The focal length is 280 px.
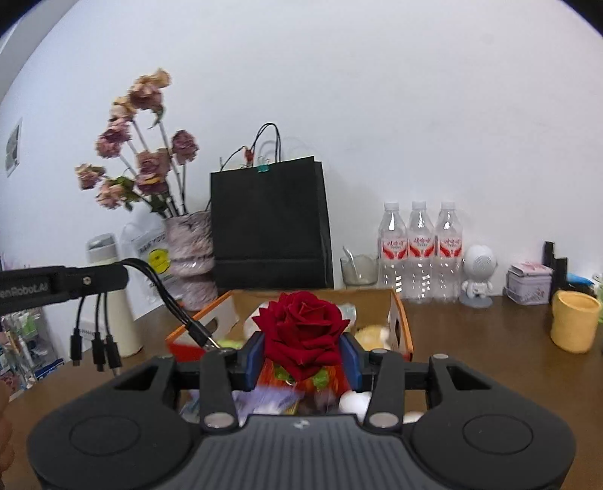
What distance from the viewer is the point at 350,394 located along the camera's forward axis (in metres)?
0.304

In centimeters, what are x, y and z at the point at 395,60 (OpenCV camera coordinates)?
(21.8, -49.3, 49.3)

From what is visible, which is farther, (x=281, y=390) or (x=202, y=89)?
(x=202, y=89)

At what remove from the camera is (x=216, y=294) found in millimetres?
684

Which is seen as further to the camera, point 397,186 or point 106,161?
point 106,161

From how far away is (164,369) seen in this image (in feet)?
0.253

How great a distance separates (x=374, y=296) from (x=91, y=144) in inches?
43.32

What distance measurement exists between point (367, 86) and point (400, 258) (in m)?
0.400

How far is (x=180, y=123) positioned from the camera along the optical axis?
657 millimetres

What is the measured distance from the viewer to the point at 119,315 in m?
0.430

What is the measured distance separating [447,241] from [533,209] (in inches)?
10.81

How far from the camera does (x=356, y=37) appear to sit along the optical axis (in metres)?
0.495

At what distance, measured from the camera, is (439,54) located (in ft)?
1.502

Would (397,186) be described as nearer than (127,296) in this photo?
No

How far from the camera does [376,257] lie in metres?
0.628

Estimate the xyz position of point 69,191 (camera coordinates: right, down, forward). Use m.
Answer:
(-0.993, -0.340, 0.846)

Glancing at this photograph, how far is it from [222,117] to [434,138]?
1.714 ft

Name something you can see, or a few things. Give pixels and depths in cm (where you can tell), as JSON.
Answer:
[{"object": "tin", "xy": [527, 283], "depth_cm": 47.9}, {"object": "yellow cup", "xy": [572, 323]}, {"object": "open orange cardboard box", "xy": [398, 320]}]
